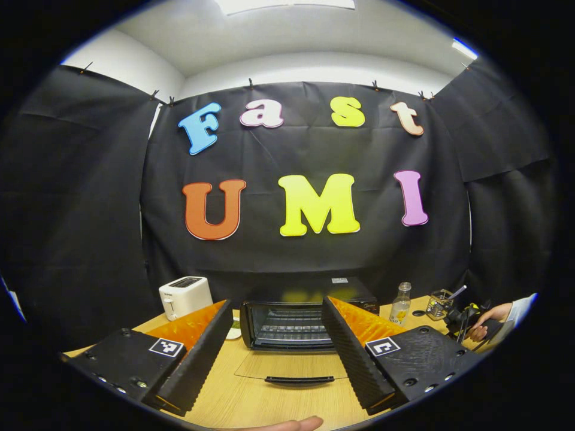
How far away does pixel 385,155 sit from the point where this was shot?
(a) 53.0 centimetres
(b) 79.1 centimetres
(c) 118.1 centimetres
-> (b) 79.1 centimetres
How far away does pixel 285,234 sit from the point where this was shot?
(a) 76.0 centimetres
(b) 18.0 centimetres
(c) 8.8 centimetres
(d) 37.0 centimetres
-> (a) 76.0 centimetres
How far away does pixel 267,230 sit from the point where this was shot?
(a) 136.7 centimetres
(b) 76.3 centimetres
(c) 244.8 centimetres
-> (b) 76.3 centimetres
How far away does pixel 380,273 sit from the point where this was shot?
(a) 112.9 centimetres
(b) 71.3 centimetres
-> (b) 71.3 centimetres
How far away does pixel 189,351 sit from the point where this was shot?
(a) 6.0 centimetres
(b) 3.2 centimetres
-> (a) 6.0 centimetres
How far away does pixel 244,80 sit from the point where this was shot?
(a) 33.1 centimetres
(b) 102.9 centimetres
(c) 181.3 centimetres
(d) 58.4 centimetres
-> (b) 102.9 centimetres
